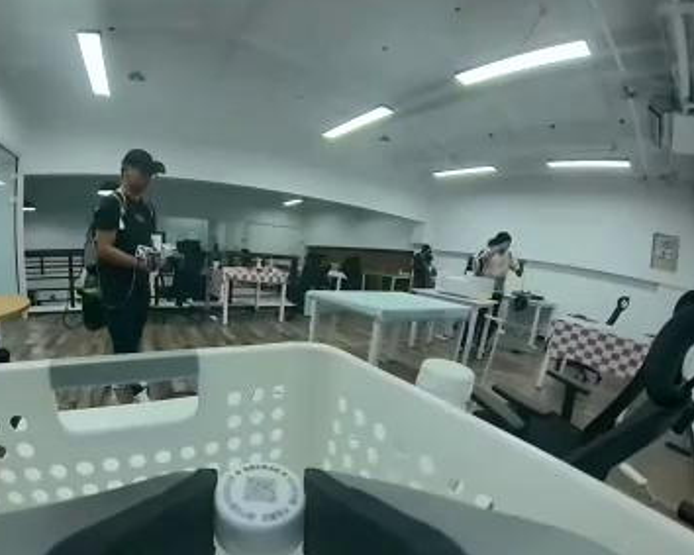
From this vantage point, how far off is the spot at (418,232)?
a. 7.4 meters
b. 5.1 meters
a
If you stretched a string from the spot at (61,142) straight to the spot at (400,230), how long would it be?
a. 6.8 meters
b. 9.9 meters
a
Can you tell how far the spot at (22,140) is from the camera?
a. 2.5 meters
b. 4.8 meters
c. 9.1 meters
a
